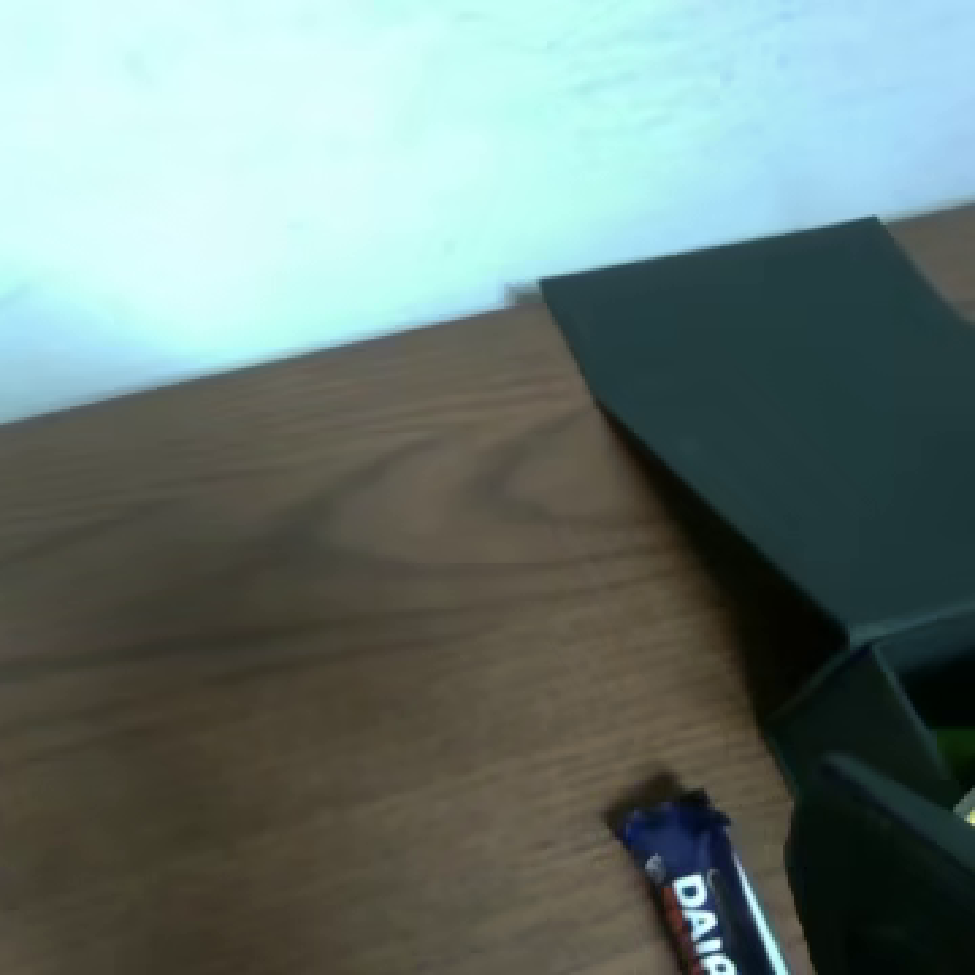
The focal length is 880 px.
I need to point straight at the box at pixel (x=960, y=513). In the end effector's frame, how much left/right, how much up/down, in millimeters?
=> right 207 millimeters, down 73 millimeters
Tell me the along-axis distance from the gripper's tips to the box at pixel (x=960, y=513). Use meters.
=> 0.207 meters
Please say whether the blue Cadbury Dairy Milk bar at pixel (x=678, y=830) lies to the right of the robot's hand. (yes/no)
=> yes
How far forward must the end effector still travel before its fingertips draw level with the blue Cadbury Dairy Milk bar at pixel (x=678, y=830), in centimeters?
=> 14.3 centimeters
